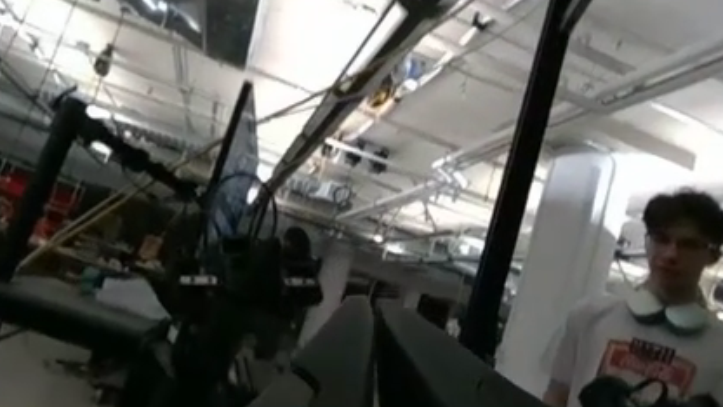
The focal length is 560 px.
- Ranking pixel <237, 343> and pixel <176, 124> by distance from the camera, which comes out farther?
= pixel <176, 124>
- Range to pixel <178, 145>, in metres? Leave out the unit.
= 4.57
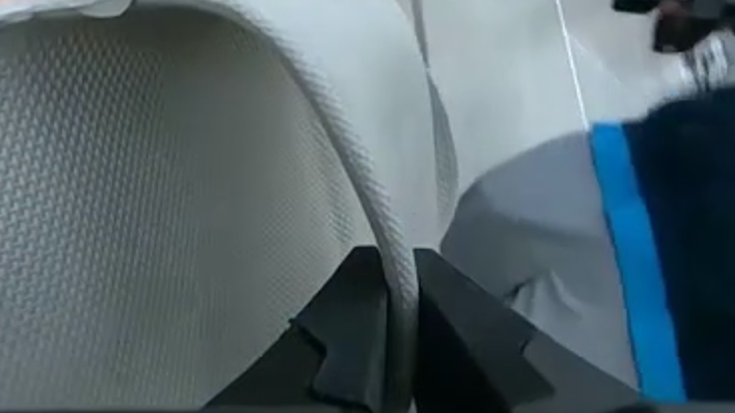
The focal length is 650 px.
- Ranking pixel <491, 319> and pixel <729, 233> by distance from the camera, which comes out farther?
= pixel <729, 233>
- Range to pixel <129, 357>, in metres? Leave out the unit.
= 0.13
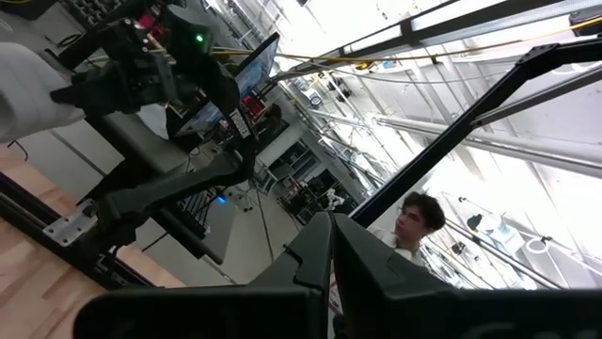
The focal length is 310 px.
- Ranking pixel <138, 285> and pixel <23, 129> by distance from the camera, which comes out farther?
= pixel <138, 285>
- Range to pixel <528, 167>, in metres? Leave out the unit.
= 3.18
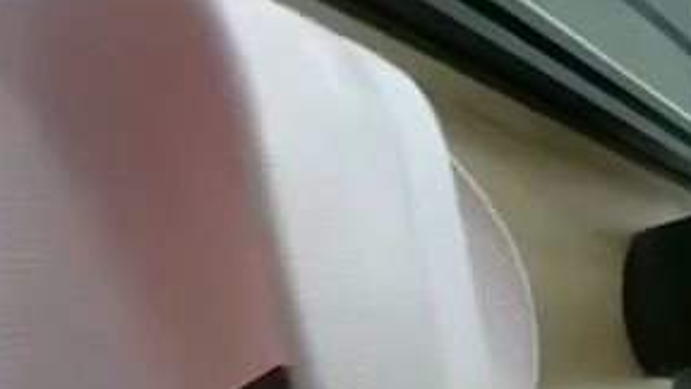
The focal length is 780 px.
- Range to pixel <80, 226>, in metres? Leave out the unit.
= 0.13
